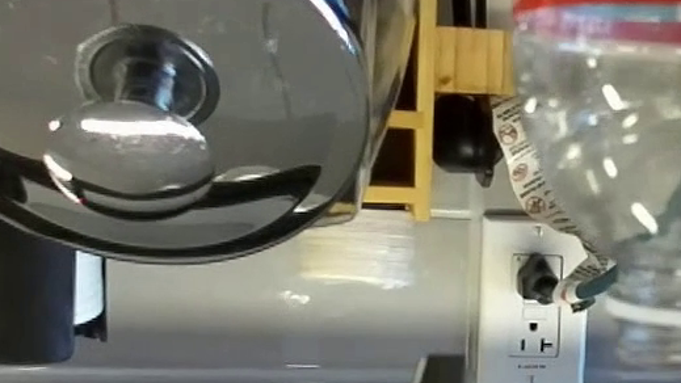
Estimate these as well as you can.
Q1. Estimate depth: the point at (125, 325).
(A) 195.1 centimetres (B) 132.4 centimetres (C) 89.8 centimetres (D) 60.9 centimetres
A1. D

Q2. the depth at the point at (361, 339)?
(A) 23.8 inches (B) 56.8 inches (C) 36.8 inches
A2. A

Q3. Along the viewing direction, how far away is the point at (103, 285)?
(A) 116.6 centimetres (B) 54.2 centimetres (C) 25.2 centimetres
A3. B

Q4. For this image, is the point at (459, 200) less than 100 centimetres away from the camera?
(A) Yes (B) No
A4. A

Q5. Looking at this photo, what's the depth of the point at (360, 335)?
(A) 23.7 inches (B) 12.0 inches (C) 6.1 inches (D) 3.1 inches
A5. A

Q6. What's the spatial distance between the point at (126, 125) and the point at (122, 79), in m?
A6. 0.013 metres

